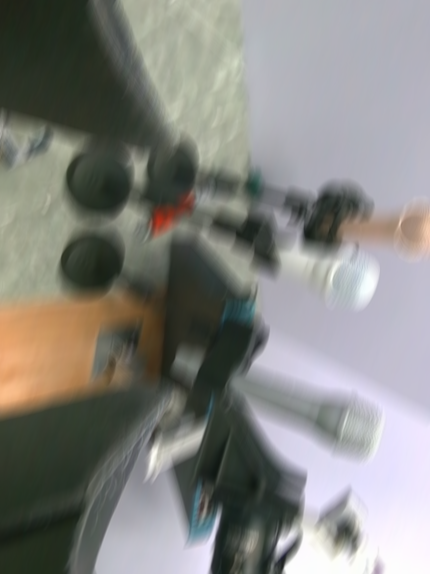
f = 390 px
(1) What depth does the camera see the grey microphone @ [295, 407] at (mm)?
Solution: Roughly 378 millimeters.
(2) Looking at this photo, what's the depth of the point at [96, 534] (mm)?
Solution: Somewhere near 79 millimeters.
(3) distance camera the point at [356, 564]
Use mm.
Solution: 344 millimeters, roughly.
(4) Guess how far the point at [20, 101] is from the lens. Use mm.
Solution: The point at [20, 101] sits about 105 millimeters away.
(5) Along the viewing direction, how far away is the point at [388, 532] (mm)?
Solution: About 726 millimeters from the camera.
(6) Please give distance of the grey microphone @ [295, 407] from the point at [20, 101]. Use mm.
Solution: Looks like 347 millimeters.
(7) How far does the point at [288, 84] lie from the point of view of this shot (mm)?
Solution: That's 687 millimeters.
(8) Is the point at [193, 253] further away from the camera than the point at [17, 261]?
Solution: Yes
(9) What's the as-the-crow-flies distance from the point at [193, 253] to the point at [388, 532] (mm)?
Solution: roughly 636 millimeters
